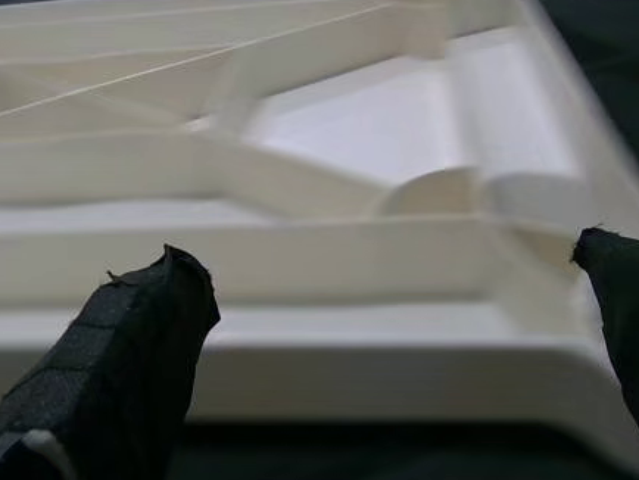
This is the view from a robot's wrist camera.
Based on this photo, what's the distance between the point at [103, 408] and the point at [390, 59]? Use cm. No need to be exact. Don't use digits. Thirty centimetres
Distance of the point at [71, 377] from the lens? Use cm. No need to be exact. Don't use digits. Seven centimetres
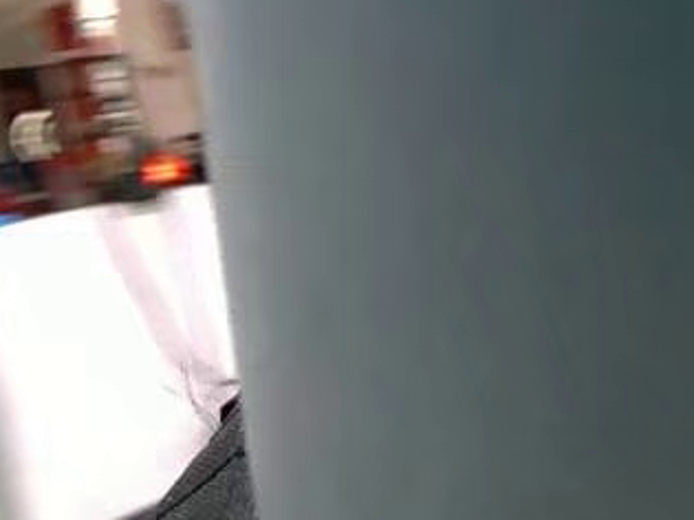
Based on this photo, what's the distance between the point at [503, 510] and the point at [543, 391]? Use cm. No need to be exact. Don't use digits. One centimetre
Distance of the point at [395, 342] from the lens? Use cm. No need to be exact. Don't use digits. Five centimetres
